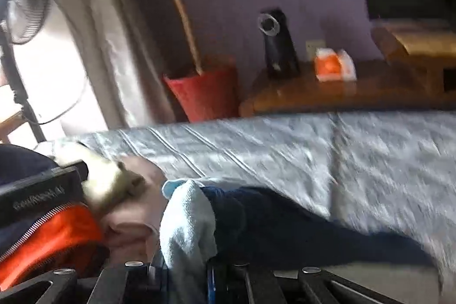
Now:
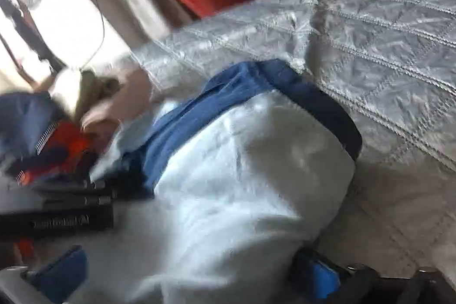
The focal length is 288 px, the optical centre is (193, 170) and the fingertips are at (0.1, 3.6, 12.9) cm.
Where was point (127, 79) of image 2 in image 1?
[152, 180]
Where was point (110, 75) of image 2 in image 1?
[134, 170]
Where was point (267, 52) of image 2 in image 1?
[286, 187]
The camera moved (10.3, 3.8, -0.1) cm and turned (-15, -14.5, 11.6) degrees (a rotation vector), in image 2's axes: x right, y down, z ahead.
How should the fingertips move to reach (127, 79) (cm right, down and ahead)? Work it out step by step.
Match in image 1: (152, 180)
Lens distortion: small
With the camera's turn undone = (152, 180) rotated by (15, 14.5, -11.6) degrees = (220, 104)
Shift in x = 220 - 127 = 93 px
Pixels from centre = 220 - 193 = 27 px
Depth = (focal length * move right - pixels from centre * move ahead) / shift = (288 * 10.3 - 27 * (-0.1)) / 93 = (2966.4 - (-2.7)) / 93 = 2969.1 / 93 = 31.9 cm
Right of the camera ≈ -7.7 cm
Down from the camera ≈ -10.7 cm
Offset = (right, down, depth) - fingertips = (-7.7, -10.7, 31.9) - (0.1, 3.6, 12.9) = (-7.8, -14.3, 19.0) cm
Between the fingers? no
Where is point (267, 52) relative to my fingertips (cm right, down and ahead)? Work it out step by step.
Match in image 1: (286, 187)
Lens distortion: large, but it mostly cancels out here
With the camera's turn undone = (286, 187) rotated by (15, 14.5, -11.6) degrees = (374, 77)
Shift in x = 374 - 267 = 107 px
Pixels from centre = 374 - 193 = 181 px
Depth = (focal length * move right - pixels from centre * move ahead) / shift = (288 * 10.3 - 181 * (-0.1)) / 107 = (2966.4 - (-18.1)) / 107 = 2984.5 / 107 = 27.9 cm
Right of the camera ≈ 7.9 cm
Down from the camera ≈ -12.5 cm
Offset = (right, down, depth) - fingertips = (7.9, -12.5, 27.9) - (0.1, 3.6, 12.9) = (7.8, -16.1, 15.0) cm
Between the fingers? no
